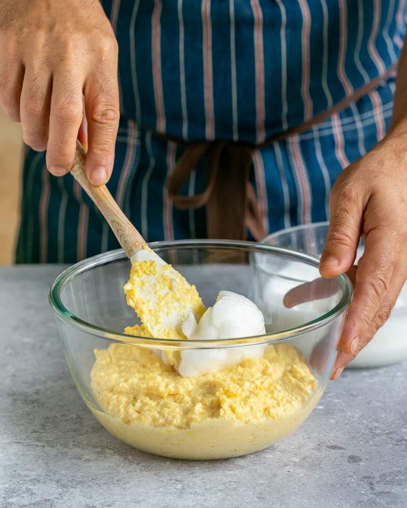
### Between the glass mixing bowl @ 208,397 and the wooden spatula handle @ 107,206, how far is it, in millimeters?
178 millimeters

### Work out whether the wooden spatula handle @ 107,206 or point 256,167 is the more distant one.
point 256,167

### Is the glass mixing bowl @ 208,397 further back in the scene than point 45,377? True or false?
false

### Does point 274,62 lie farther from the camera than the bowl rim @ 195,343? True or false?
true

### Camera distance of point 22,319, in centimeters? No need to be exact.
105 centimeters

